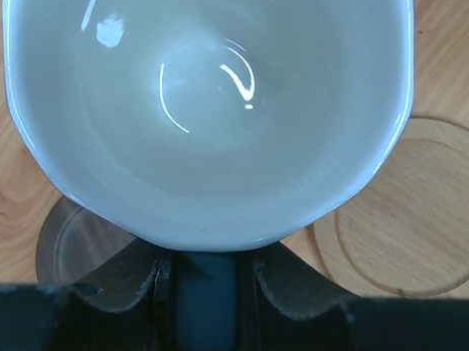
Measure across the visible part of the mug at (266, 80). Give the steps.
Actual span ≈ 7.9 cm
Edge pixels: (6, 80), (412, 80)
Apparent span = 412 − 6 = 406 px
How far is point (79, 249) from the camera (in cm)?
20.9
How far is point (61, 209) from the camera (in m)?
0.210
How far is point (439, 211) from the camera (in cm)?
19.5
